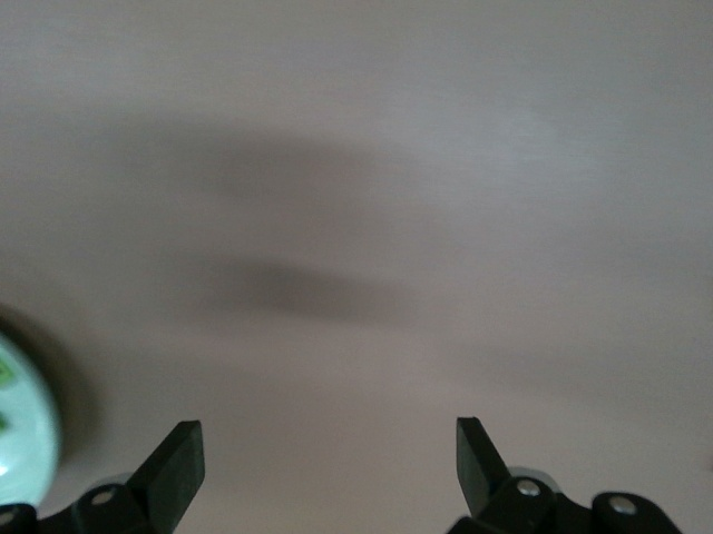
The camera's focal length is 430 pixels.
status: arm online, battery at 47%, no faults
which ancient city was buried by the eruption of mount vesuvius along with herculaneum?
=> it was pompeii, buried in 79 ad.
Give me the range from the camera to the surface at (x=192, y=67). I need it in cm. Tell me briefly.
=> Measured from the camera, the surface at (x=192, y=67) is 25.9 centimeters away.
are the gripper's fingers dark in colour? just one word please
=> yes
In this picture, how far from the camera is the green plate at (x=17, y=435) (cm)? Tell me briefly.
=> The green plate at (x=17, y=435) appears at a camera distance of 32.2 centimeters.
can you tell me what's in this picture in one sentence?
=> a black gripper's fingers reach in from the bottom over a plain greyish-white surface with soft shadows, and a rounded pale green object with green markings is partly visible at the left edge.
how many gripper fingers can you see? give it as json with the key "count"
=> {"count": 2}
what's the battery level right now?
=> the battery is at 47%.
